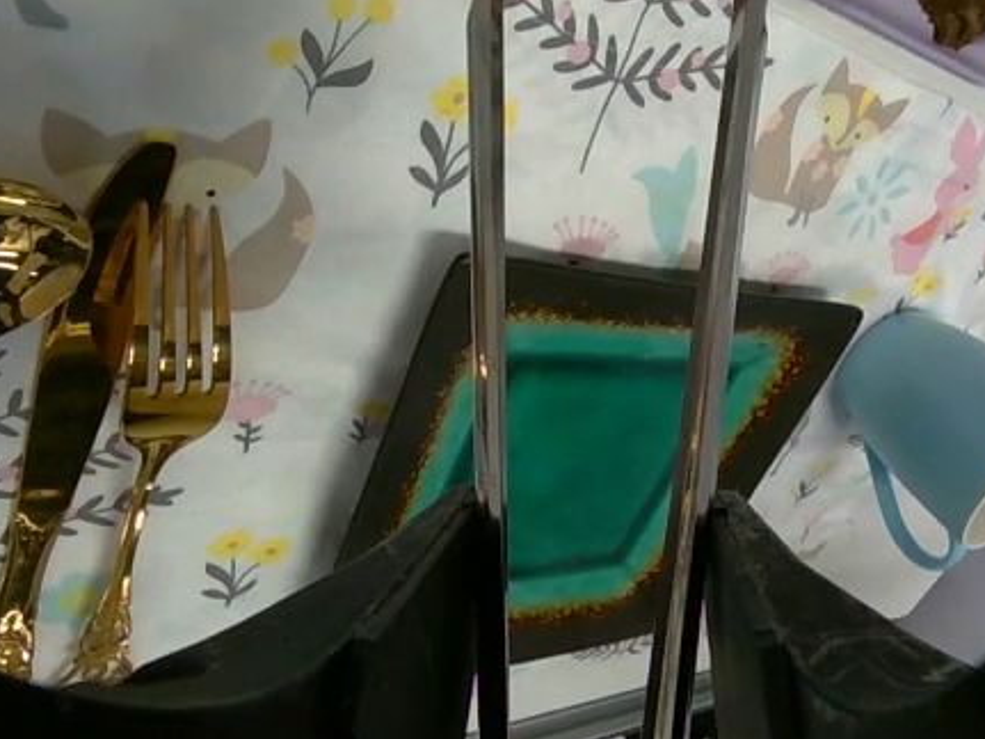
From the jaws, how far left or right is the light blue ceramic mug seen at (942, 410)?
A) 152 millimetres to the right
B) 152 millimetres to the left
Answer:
A
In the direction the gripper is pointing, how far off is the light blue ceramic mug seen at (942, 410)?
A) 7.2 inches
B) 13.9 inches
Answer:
A
